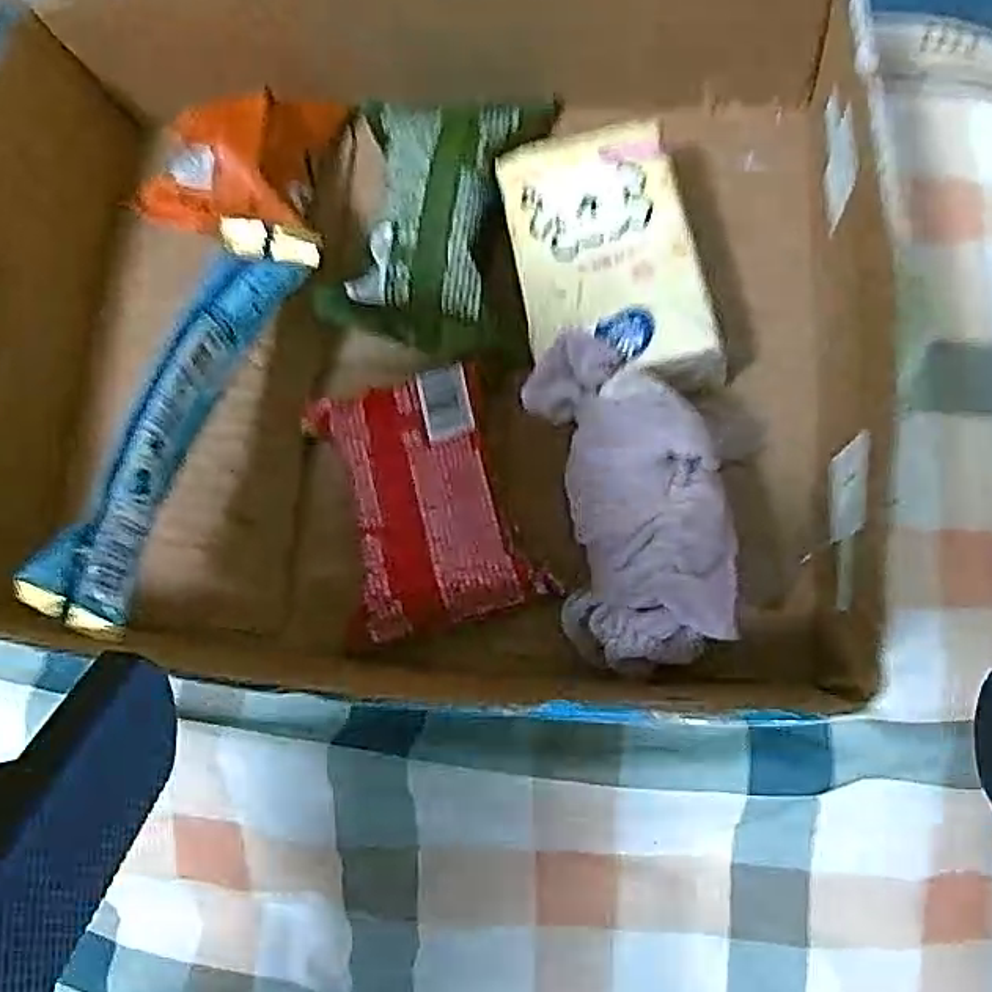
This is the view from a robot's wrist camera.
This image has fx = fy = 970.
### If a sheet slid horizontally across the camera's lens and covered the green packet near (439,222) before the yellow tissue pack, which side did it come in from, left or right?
left

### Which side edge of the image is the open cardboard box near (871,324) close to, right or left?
right

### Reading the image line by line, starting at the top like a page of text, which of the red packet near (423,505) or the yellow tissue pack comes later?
the red packet

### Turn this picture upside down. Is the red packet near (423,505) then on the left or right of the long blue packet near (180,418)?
left

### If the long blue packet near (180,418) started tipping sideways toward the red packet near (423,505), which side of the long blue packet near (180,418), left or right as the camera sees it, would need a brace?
right

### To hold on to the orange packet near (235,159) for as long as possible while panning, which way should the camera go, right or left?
left

